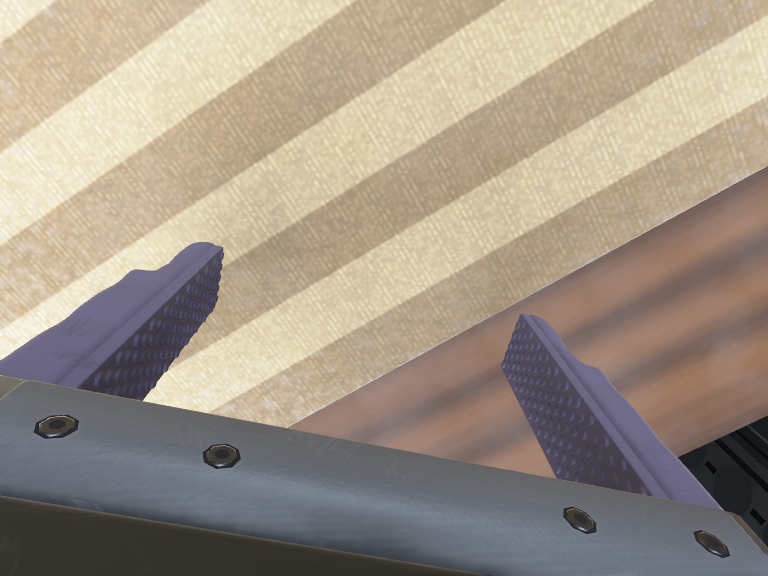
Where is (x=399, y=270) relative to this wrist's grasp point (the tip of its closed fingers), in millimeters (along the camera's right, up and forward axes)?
(12, 16, 29)

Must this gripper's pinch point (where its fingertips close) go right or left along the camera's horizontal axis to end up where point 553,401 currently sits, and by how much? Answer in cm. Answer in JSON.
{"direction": "right", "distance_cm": 5.6}

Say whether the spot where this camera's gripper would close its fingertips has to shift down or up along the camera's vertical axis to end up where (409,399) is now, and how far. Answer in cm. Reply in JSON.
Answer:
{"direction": "down", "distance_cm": 4.8}

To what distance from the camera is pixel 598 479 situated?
0.387 ft

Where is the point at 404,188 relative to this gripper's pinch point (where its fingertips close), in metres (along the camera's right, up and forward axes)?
(0.014, 0.049, 0.017)

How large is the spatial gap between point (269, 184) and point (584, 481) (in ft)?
0.50

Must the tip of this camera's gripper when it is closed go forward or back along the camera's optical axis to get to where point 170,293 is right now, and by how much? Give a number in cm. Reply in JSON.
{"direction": "back", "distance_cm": 5.5}

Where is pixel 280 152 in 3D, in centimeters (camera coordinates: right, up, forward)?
(-4.1, 5.4, 19.6)

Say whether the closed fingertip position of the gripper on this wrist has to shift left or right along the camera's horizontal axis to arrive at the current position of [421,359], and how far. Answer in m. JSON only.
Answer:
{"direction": "right", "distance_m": 0.024}

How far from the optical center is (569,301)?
0.771 ft

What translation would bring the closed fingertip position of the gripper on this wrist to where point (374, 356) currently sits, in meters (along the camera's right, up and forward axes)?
(0.001, -0.023, 0.043)

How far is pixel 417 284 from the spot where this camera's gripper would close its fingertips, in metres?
0.04

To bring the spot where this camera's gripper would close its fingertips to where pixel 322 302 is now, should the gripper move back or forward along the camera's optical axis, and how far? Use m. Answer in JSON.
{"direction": "forward", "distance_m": 0.033}

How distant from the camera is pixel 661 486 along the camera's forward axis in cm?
10.2

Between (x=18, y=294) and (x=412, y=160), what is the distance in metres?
0.18

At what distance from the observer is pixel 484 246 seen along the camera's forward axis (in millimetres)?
212

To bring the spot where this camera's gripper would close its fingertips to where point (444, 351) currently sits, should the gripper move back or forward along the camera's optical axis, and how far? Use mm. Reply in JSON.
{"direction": "forward", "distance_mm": 57}

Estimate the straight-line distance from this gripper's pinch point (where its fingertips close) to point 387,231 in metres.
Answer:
0.04

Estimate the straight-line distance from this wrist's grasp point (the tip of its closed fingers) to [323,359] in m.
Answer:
0.05

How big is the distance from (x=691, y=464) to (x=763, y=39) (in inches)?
27.66
